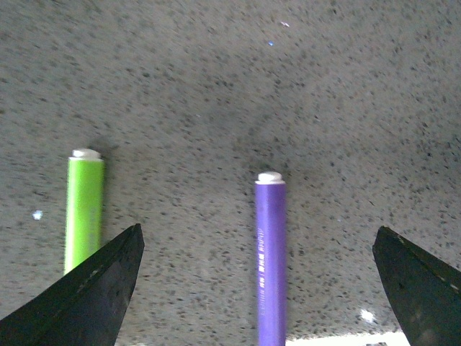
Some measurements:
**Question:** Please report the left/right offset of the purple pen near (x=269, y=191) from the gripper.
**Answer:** 1.1 cm to the right, roughly.

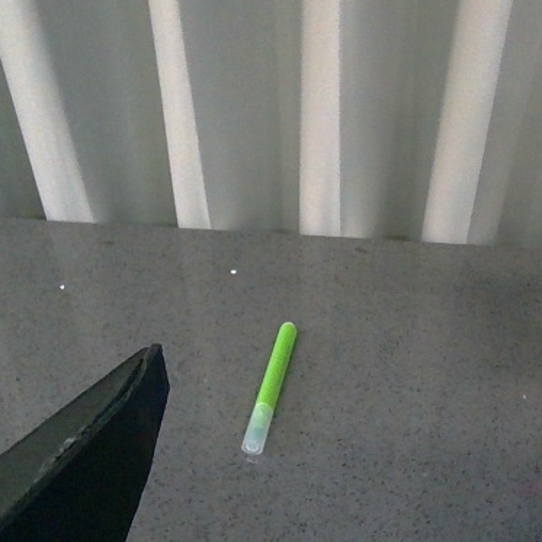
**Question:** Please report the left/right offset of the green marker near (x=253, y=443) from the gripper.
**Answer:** 7.3 cm to the left, roughly.

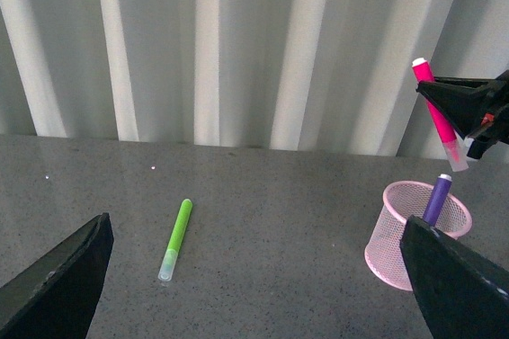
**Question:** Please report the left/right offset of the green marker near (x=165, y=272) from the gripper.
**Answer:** 7.3 cm to the left, roughly.

